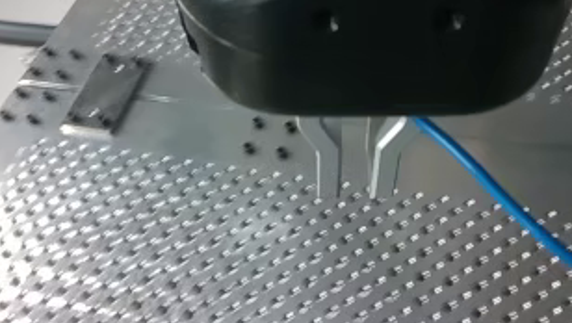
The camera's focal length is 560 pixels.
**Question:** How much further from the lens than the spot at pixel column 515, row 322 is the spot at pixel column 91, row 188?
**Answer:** 10.8 cm

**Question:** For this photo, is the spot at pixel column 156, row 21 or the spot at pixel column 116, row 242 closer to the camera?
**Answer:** the spot at pixel column 116, row 242

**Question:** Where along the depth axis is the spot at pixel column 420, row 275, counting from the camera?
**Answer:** 40.9 cm

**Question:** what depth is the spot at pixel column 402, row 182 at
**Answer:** 45.6 cm

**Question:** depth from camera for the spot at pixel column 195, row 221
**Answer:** 45.4 cm

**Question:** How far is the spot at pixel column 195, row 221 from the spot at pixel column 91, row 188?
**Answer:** 10.1 cm

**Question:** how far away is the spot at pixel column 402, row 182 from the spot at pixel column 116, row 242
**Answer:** 23.3 cm

